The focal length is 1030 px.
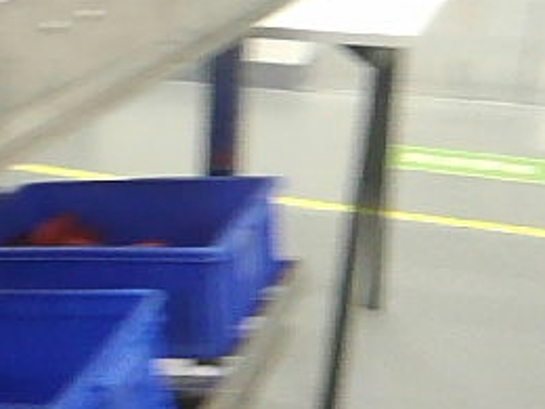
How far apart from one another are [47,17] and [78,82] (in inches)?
2.51

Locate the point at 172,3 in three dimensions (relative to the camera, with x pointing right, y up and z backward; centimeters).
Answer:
(-8.7, 17.5, -91.4)

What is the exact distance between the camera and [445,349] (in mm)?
2480

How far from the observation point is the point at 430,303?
273.9 centimetres

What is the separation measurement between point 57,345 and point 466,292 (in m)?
1.738

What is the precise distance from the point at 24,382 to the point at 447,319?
1547 mm

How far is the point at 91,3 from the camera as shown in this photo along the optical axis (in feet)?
2.506

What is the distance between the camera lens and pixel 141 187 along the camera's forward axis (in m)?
1.636

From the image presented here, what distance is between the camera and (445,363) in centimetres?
240.9

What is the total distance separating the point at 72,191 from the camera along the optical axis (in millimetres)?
1660

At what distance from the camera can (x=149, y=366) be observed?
120.8cm

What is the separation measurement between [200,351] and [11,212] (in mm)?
458

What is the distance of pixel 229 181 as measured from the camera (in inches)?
63.46

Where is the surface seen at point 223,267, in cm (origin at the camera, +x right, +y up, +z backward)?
(-6.6, -8.5, -139.8)

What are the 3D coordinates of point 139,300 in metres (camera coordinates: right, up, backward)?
(-0.160, -0.117, -1.240)

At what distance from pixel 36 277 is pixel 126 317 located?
22.5 cm

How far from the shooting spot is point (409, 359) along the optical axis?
2.425 m
